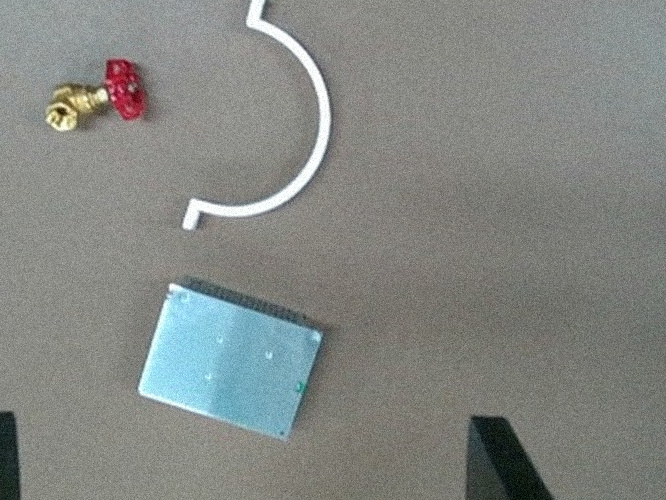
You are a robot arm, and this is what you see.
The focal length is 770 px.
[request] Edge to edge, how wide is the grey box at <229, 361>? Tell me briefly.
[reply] Roughly 0.132 metres.
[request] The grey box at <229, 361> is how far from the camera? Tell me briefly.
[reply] 0.625 metres.
